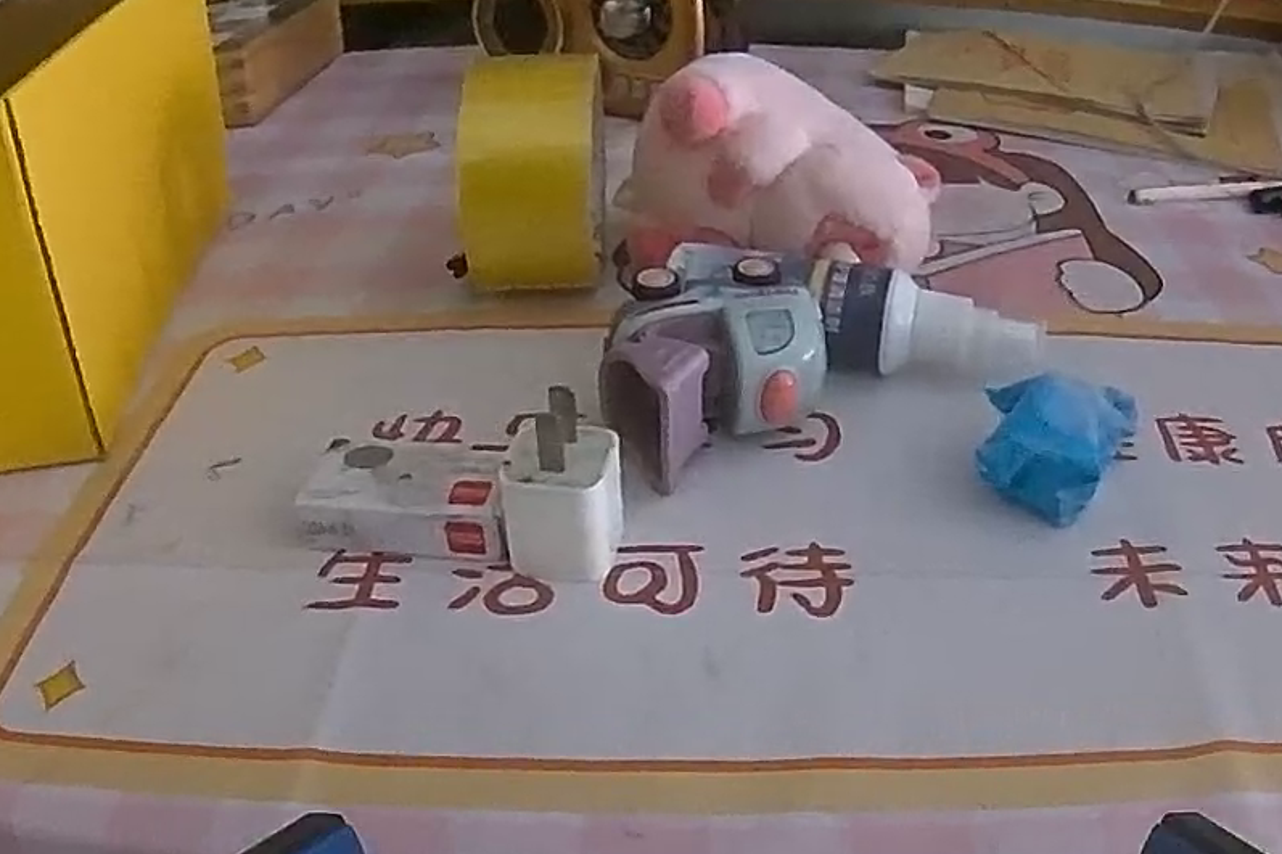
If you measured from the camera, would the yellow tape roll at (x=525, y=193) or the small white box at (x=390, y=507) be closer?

The small white box is closest.

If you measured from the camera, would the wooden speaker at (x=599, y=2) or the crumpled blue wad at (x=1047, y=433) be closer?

The crumpled blue wad is closest.

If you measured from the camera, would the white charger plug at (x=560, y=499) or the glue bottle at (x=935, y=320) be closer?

The white charger plug is closest.

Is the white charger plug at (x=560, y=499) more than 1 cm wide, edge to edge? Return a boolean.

true

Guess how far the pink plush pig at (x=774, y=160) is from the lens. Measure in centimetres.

37.2 cm from the camera.

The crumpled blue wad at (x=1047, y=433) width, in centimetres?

That'd be about 3.5 cm.

